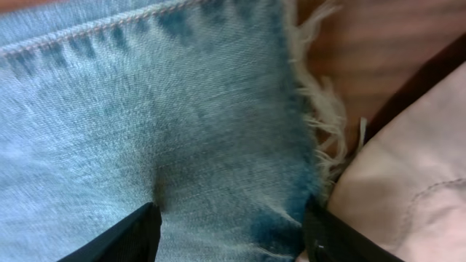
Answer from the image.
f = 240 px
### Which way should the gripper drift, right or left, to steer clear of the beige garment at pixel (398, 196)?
Left

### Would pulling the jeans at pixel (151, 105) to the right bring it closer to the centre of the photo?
Yes

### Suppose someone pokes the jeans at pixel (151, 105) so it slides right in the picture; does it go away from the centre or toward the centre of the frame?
Toward the centre

